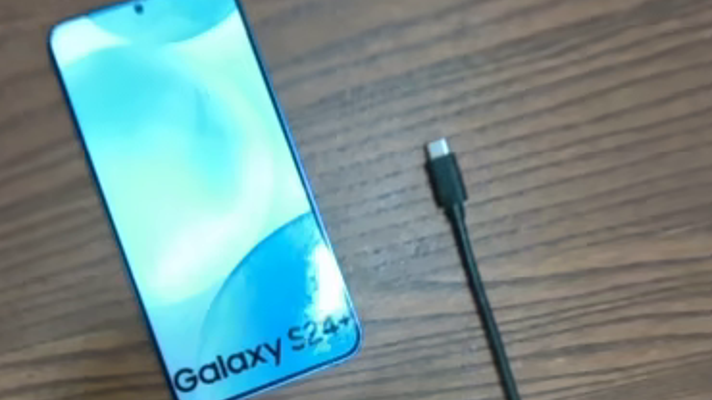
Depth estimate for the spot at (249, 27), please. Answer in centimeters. The camera is 24.8 cm from the spot at (249, 27).
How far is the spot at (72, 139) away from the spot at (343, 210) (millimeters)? About 109 mm, straight-line.
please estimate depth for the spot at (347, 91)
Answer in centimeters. 25.8 cm, roughly.
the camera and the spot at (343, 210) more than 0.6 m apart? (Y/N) N
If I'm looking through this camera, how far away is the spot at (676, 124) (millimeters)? 273 mm.
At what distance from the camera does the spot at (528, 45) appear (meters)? The depth is 0.270 m.
